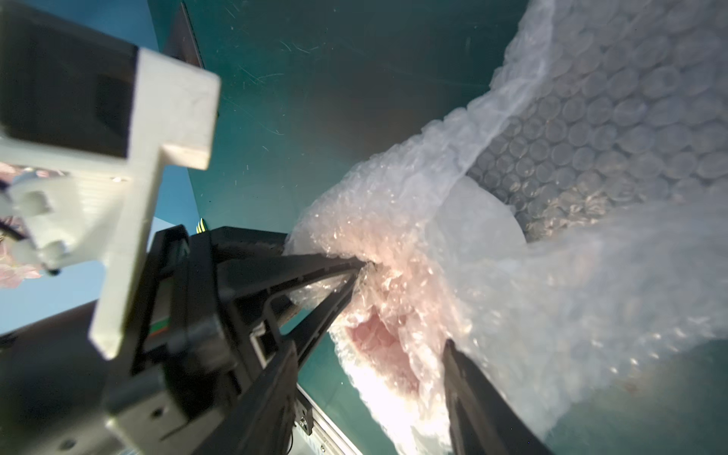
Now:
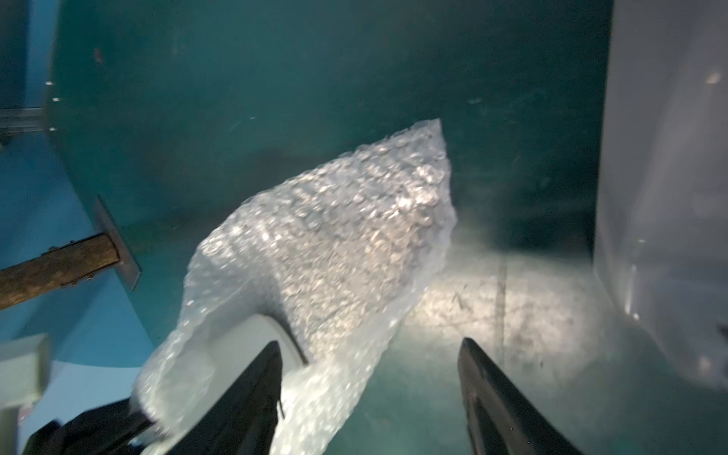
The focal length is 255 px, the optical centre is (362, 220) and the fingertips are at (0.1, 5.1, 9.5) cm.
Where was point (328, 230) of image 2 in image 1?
out of view
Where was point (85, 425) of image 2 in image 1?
[230, 241]
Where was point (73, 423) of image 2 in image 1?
[215, 233]
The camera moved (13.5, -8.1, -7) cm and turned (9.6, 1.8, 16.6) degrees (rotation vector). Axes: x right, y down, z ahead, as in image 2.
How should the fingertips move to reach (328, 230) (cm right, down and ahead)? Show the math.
Match in image 1: out of view, so can't triangulate
Depth ≈ 15.8 cm
Right of the camera = (x - centre x) * depth / focal length = (328 - 362) * 15.8 / 255 = -2.1 cm
Down from the camera = (y - centre y) * depth / focal length = (230 - 220) * 15.8 / 255 = 0.6 cm
From the fingertips = (right, down, depth) - fingertips = (-2.1, 0.6, 15.8) - (0.1, 5.1, 9.5) = (-2.2, -4.5, 6.3) cm
Between the fingers? no
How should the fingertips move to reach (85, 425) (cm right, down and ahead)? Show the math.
Match in image 1: (230, 241)
Lens distortion: small
Without the rotation = (230, 241) rotated by (-9.6, -1.8, -16.6) degrees = (233, 326)
Disparity in x = 233 - 85 = 148 px
Pixels from centre = 233 - 362 = -129 px
Depth = (focal length * move right - pixels from centre * move ahead) / disparity = (255 * 13.5 - (-129) * (-7)) / 148 = (3442.5 - 903) / 148 = 2539.5 / 148 = 17.2 cm
Right of the camera ≈ -18.7 cm
Down from the camera ≈ 12.9 cm
From the fingertips = (right, down, depth) - fingertips = (-18.7, 12.9, 17.2) - (0.1, 5.1, 9.5) = (-18.8, 7.8, 7.7) cm
Between the fingers? no
